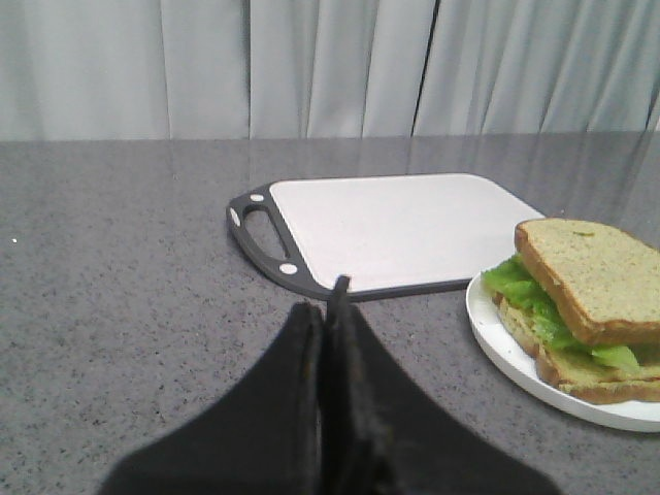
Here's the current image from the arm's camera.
I'd like the distance from the camera to the point at column 35, row 325. Answer: about 35.8 centimetres
How much distance separates the camera from the point at column 293, row 432? Answer: about 6.6 centimetres
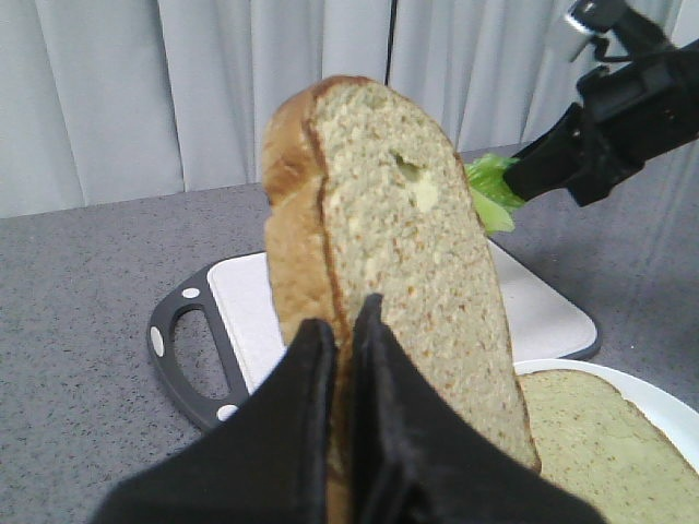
I'd like the distance from the camera to the point at column 637, row 39. Answer: about 35.0 centimetres
How much distance separates the camera from the point at column 172, row 123? Answer: about 63.3 centimetres
